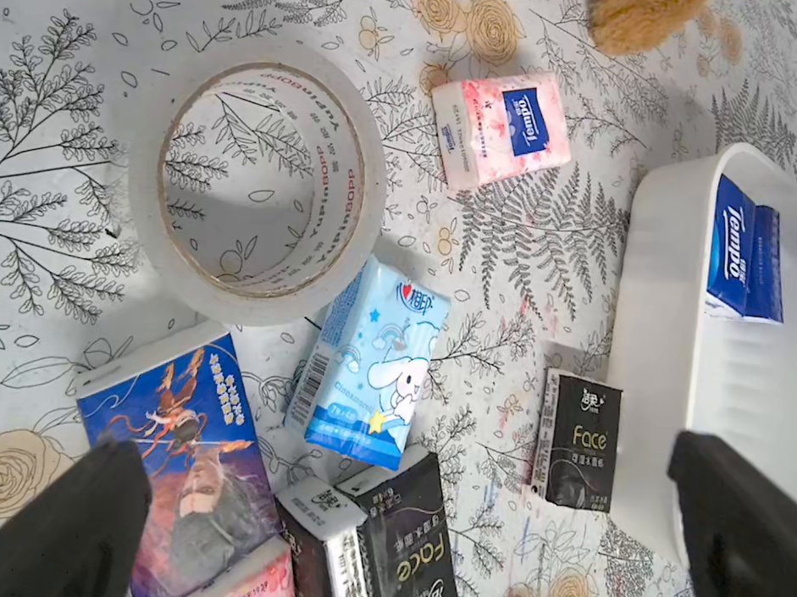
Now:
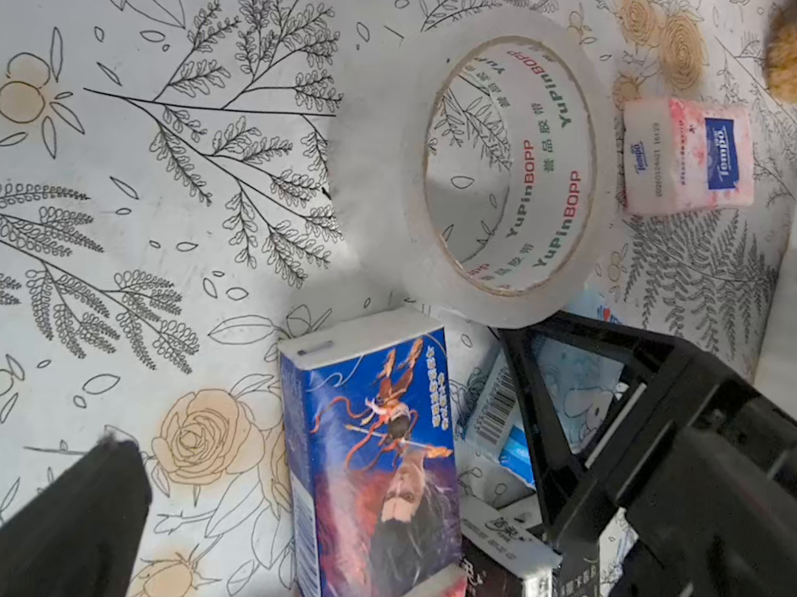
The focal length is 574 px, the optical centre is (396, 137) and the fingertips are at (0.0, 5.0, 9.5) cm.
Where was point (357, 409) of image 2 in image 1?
[138, 423]
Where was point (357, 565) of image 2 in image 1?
[160, 559]
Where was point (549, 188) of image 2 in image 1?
[337, 187]
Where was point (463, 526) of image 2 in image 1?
[288, 504]
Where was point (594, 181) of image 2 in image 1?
[363, 176]
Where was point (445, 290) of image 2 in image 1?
[218, 302]
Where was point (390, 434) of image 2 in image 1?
[179, 439]
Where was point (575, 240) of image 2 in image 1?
[350, 233]
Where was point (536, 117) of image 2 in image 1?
[317, 125]
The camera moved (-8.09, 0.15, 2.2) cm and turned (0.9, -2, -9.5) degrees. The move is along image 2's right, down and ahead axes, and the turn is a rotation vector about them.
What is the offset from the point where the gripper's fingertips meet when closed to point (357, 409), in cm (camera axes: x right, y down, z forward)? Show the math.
Match in image 1: (138, 423)
Lens distortion: small
With the camera's turn undone = (138, 423) rotated by (-0.9, 2, 9.5) degrees = (116, 385)
Disparity in x = 116 - 357 = -241 px
Pixels from centre = 116 - 396 = -280 px
Depth = (focal length * move right - pixels from centre * move ahead) / disparity = (574 * (-8.09) - (-280) * 2.2) / (-241) = (-4643.66 - (-616)) / (-241) = -4027.66 / (-241) = 16.7 cm
Right of the camera: about -1.2 cm
Down from the camera: about 7.4 cm
Offset = (right, down, depth) - fingertips = (-1.2, 7.4, 16.7) - (0.0, 5.0, 9.5) = (-1.2, 2.4, 7.2) cm
Would closing now pinch that exact spot? no
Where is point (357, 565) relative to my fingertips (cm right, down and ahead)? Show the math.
Match in image 1: (160, 559)
Lens distortion: small
With the camera's turn undone = (160, 559) rotated by (-0.9, 2, 9.5) degrees = (114, 523)
Disparity in x = 114 - 357 = -243 px
Pixels from centre = 114 - 396 = -282 px
Depth = (focal length * move right - pixels from centre * move ahead) / disparity = (574 * (-8.09) - (-282) * 2.2) / (-243) = (-4643.66 - (-620.4)) / (-243) = -4023.26 / (-243) = 16.6 cm
Right of the camera: about -1.1 cm
Down from the camera: about 11.6 cm
Offset = (right, down, depth) - fingertips = (-1.1, 11.6, 16.6) - (0.0, 5.0, 9.5) = (-1.1, 6.6, 7.1) cm
Would closing now pinch that exact spot? no
